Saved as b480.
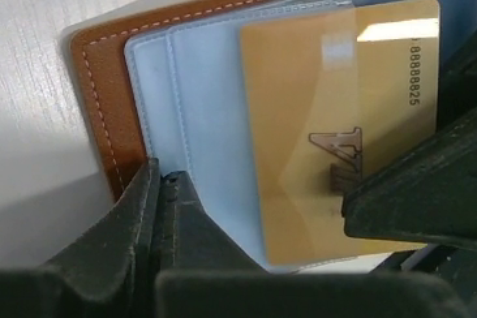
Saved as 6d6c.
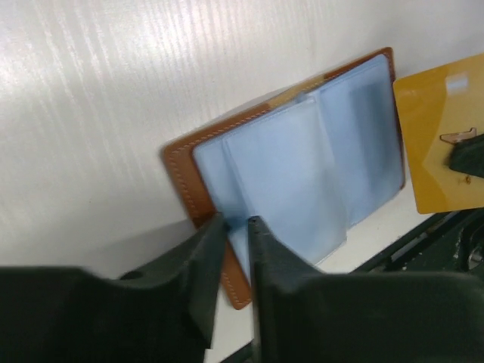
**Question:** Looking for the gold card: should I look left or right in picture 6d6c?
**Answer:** right

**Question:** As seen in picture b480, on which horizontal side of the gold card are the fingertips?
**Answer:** left

